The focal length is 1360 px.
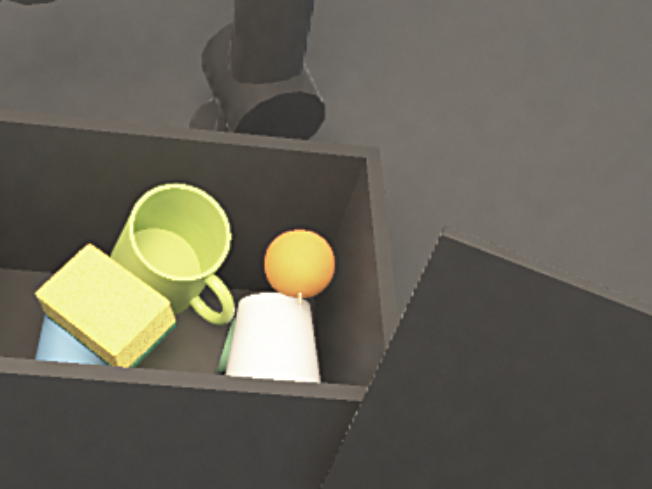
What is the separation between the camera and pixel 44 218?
1248mm

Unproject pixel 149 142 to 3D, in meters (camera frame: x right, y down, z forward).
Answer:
(-0.153, -0.088, 1.171)

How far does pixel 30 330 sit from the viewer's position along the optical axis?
4.180 feet

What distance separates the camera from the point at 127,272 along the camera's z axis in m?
1.09

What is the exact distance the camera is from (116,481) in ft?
3.74

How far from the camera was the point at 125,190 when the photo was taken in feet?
4.01

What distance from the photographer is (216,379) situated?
1034 millimetres

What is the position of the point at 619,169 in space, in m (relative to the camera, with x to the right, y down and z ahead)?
(0.332, -0.086, 1.579)

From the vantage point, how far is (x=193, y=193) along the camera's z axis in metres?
1.14

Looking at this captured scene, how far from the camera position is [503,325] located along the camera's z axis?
35.36 inches

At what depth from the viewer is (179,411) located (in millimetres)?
1052
